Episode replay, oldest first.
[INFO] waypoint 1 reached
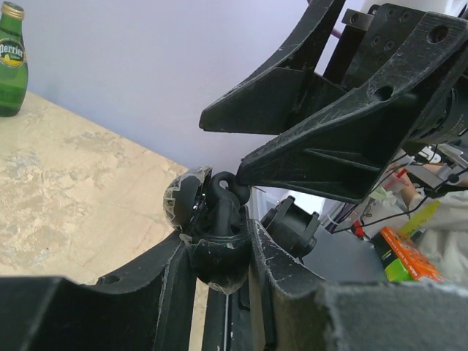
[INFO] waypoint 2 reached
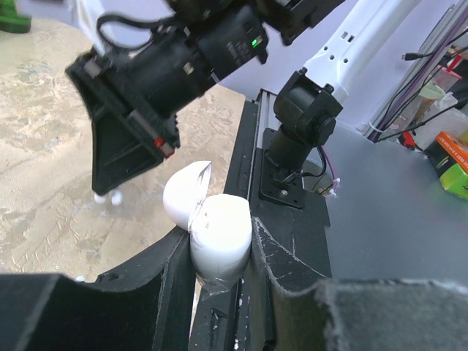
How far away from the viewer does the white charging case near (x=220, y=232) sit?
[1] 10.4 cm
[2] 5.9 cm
[1]
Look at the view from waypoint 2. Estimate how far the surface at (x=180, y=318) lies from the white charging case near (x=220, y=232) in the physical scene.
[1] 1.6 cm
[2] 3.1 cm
[2]
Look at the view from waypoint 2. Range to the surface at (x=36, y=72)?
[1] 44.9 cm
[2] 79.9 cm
[1]
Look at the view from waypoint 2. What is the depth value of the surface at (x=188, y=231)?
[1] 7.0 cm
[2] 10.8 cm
[2]
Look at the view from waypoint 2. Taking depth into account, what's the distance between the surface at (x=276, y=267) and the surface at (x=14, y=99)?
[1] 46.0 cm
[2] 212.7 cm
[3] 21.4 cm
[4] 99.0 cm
[1]
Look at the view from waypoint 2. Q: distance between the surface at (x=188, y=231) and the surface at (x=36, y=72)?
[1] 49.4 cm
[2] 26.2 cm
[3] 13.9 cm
[1]
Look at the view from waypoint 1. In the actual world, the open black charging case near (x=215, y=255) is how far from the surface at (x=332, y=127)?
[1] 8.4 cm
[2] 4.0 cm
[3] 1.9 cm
[1]
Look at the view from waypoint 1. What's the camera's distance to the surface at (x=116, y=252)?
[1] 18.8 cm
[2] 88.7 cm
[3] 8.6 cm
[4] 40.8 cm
[4]
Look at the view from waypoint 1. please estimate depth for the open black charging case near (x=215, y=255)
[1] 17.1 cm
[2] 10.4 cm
[2]
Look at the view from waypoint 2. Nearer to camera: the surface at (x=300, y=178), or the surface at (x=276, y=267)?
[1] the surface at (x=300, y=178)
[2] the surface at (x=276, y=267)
[2]
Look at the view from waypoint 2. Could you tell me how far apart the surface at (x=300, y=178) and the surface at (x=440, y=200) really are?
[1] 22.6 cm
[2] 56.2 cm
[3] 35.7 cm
[3]
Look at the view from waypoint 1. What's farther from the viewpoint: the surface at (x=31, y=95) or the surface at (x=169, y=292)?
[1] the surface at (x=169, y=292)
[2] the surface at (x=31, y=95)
[2]
